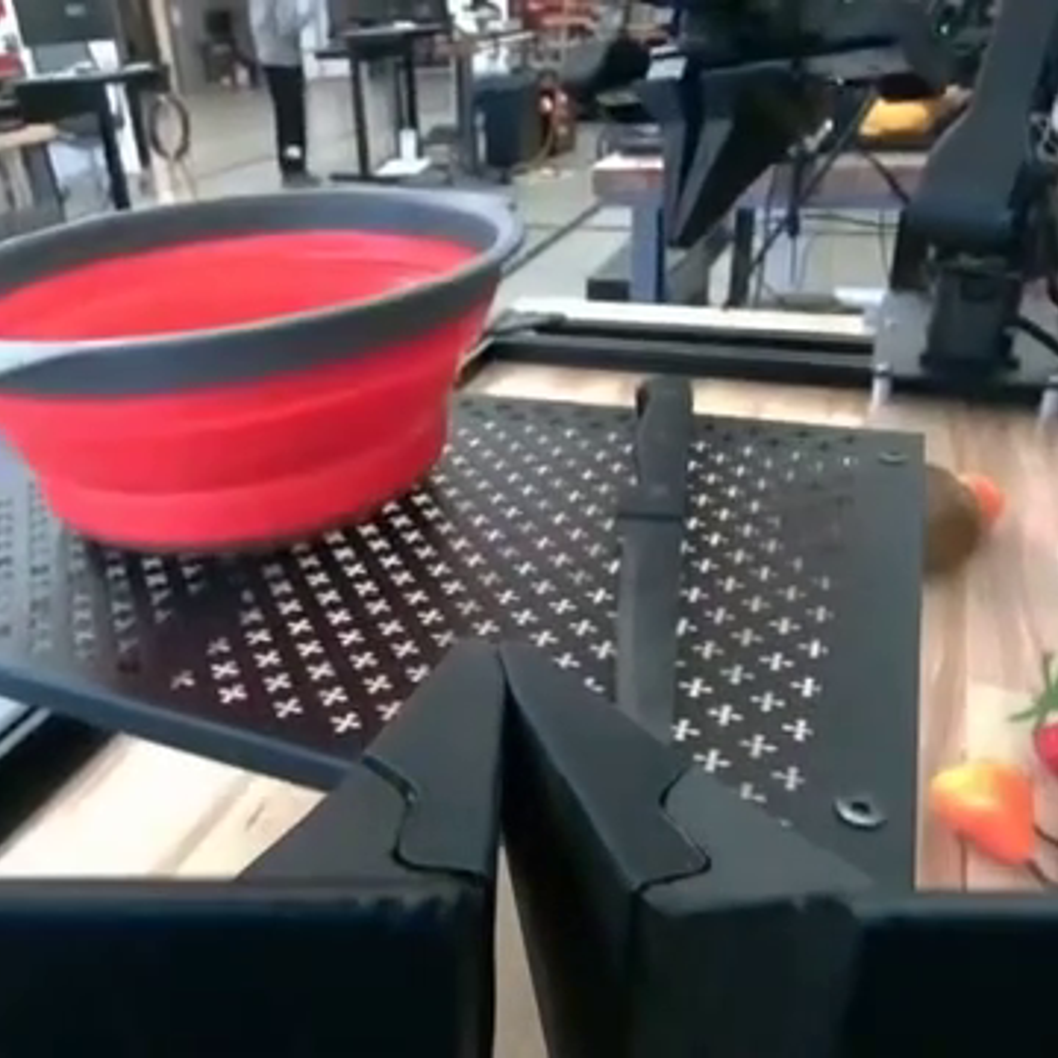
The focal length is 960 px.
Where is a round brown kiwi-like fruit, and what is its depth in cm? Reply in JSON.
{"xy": [956, 524], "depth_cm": 48.7}
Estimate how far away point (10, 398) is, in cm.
23.8
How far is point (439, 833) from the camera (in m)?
0.06
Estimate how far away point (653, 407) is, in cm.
34.9
